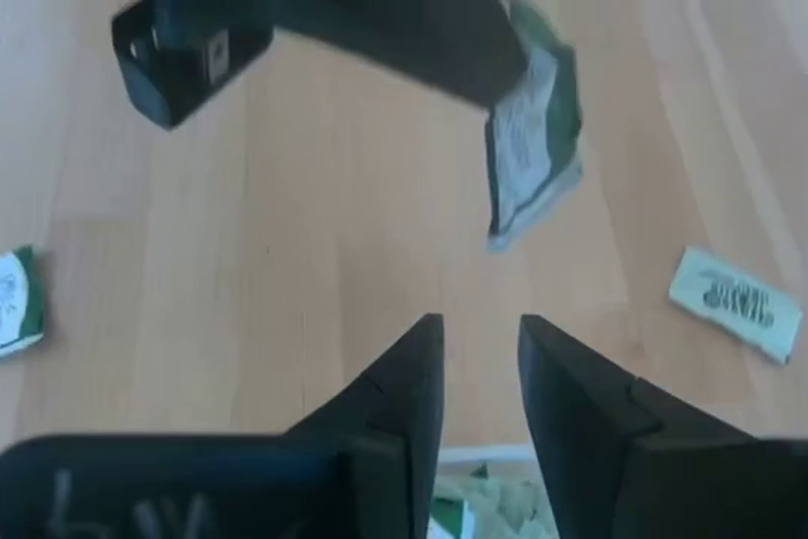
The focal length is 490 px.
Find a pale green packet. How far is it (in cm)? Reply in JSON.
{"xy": [717, 291], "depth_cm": 24.2}
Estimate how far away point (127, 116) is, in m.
0.264
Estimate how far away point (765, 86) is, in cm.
28.8
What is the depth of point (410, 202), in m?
0.253
